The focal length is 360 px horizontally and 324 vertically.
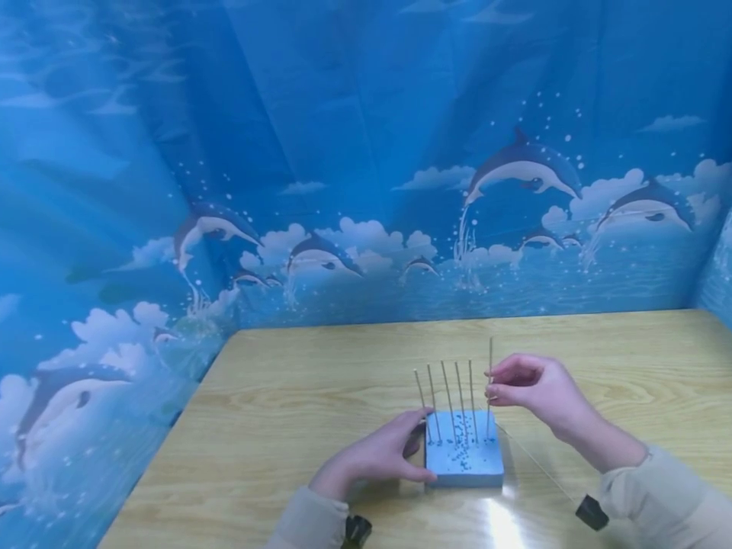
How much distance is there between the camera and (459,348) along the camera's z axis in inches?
26.99

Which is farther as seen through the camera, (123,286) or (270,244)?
(270,244)

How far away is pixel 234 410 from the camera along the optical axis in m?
0.667

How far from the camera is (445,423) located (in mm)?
512

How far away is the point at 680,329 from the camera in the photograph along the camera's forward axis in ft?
2.063

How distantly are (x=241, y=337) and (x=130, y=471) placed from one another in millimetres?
308

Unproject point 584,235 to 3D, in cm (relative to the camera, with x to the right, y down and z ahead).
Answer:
(39.6, -7.8, 61.7)

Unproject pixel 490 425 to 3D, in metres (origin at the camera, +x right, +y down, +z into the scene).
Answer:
(0.177, 0.237, 0.495)

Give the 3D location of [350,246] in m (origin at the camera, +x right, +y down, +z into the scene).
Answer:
(-0.028, -0.056, 0.672)

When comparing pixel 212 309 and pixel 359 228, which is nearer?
pixel 359 228

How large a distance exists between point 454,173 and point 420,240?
0.473 feet

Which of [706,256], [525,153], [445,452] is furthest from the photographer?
[706,256]

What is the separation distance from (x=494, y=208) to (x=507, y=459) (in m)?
0.430

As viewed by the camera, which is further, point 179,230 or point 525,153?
point 179,230

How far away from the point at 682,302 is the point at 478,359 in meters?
0.447

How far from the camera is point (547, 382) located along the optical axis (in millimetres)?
378

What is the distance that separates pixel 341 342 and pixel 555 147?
0.555 metres

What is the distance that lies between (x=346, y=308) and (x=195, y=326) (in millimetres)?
291

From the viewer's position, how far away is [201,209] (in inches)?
27.21

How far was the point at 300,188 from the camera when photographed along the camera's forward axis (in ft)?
2.110

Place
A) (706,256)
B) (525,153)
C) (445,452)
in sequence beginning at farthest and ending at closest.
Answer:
(706,256)
(525,153)
(445,452)

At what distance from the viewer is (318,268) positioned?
28.45 inches

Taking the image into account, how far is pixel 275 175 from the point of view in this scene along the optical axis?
640 mm
